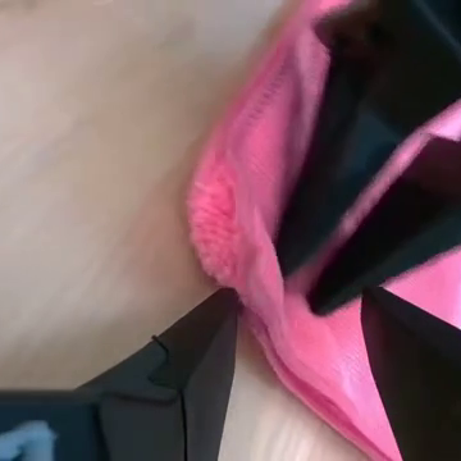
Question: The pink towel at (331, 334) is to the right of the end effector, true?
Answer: Yes

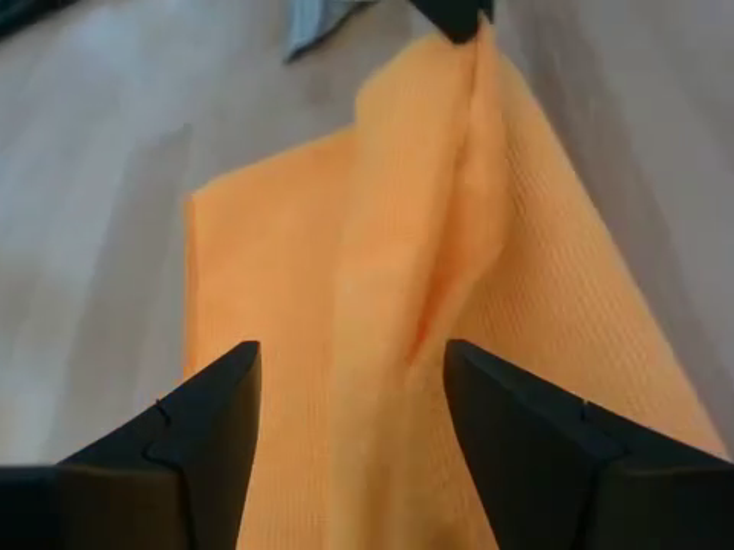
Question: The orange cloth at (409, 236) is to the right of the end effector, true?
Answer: Yes

